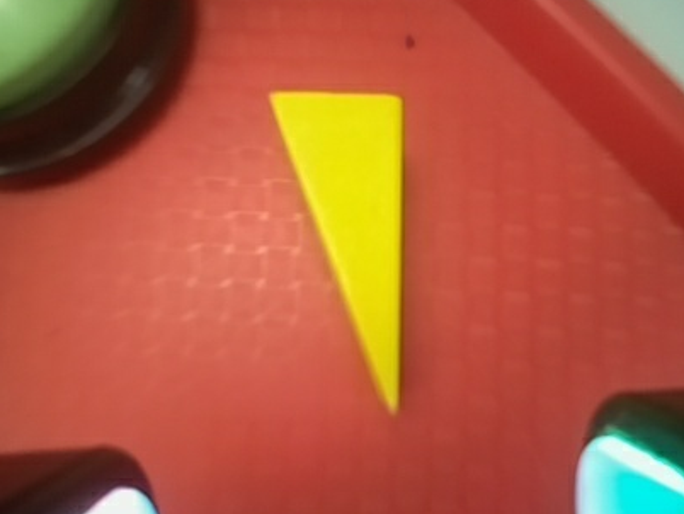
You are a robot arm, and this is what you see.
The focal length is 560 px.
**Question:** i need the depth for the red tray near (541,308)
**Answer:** 13.8cm

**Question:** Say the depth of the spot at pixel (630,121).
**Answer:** 13.8cm

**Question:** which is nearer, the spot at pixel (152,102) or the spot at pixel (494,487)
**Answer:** The spot at pixel (494,487)

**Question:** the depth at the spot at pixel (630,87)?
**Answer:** 13.5cm

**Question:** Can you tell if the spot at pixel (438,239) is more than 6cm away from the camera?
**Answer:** Yes

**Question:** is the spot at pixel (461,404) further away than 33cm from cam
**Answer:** No

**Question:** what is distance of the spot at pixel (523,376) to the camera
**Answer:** 13.5cm

